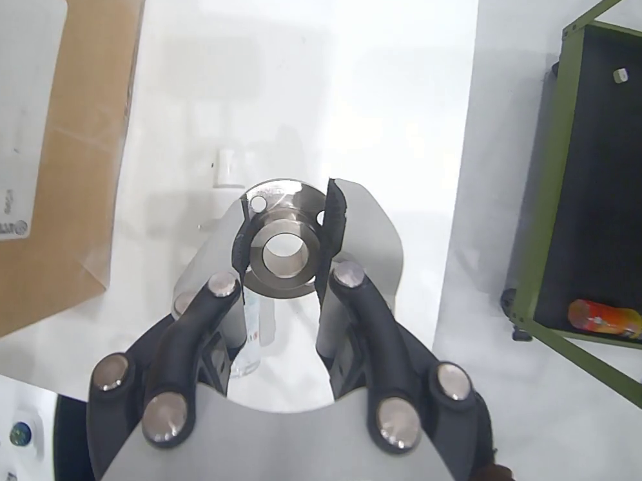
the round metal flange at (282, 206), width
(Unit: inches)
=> ~1.0 in
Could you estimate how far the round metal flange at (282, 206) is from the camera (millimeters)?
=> ~123 mm
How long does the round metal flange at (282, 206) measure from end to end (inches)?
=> ~1.8 in
